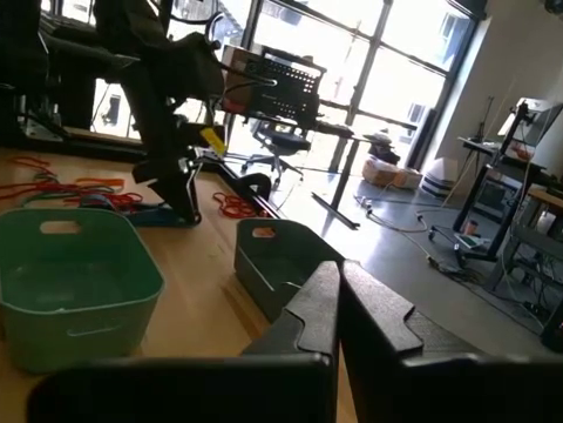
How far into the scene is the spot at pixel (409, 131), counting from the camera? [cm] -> 518.2 cm
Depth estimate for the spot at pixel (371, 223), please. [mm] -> 3583 mm
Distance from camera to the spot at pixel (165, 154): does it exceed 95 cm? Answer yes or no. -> no
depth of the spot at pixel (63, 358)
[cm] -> 27.7 cm
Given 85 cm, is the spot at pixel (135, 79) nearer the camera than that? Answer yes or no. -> yes
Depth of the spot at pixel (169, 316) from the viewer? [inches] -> 14.2 in
